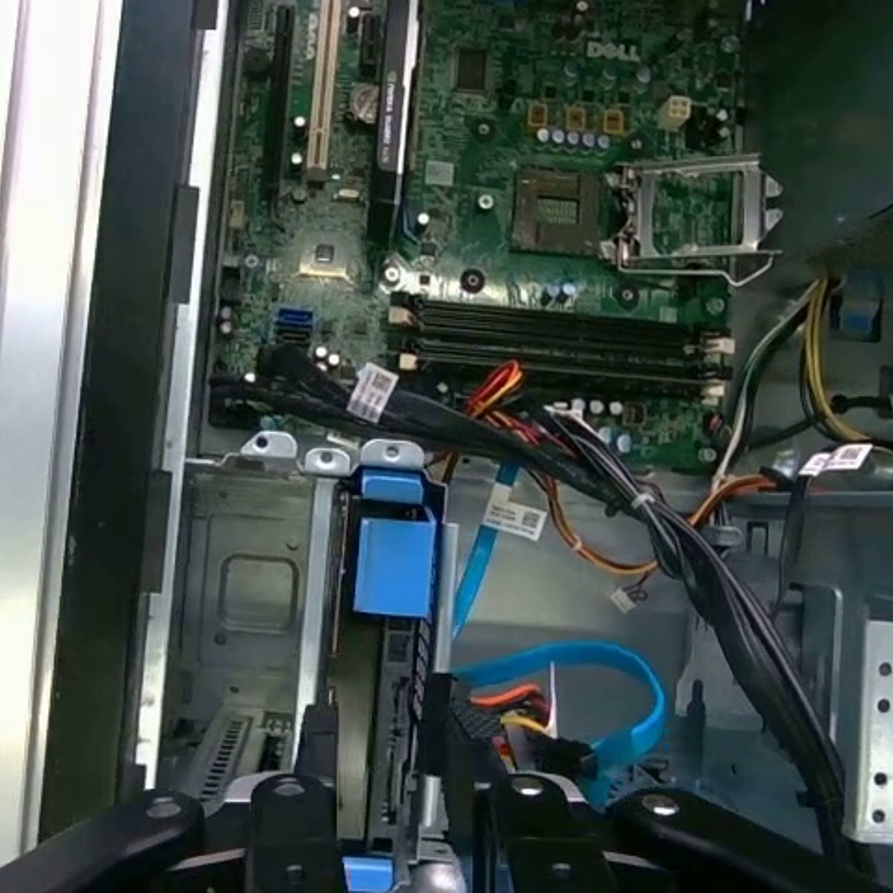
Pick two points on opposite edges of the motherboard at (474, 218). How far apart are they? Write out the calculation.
Actual size ≈ 24.7 cm
Endpoints: (223, 199), (759, 240)
Size in pixels = √((759 − 223)² + (240 − 199)²) = 538 px
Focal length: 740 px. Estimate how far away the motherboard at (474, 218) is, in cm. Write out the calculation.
Depth = focal length × actual size / size in pixels = 740 × 24.7 / 538 = 34.0 cm
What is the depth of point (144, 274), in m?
0.189
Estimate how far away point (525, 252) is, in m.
0.353
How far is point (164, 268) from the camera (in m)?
0.189
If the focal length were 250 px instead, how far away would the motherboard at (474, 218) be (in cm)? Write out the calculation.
Depth = focal length × actual size / size in pixels = 250 × 24.7 / 538 = 11.5 cm
